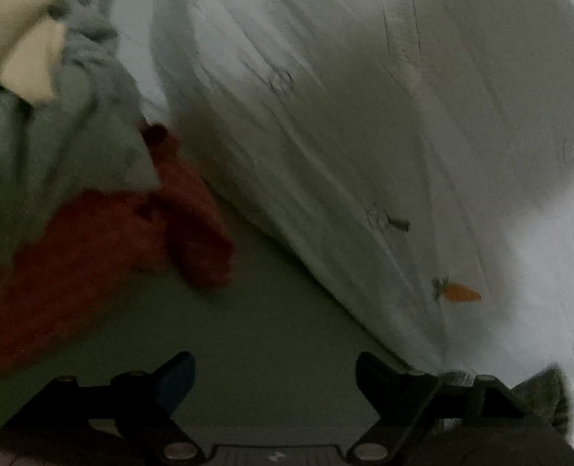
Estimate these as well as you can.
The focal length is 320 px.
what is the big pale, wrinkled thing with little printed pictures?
a patterned cloth or sheet
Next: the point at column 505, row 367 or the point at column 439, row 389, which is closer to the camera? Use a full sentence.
In this photo, of the point at column 505, row 367 and the point at column 439, row 389, the one closer to the camera is the point at column 439, row 389.
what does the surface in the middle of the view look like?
a plain, dark greenish-grey flat surface
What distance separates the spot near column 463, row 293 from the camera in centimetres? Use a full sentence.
In camera coordinates, the spot near column 463, row 293 has a depth of 39.7 centimetres.
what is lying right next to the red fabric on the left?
a grey crumpled cloth
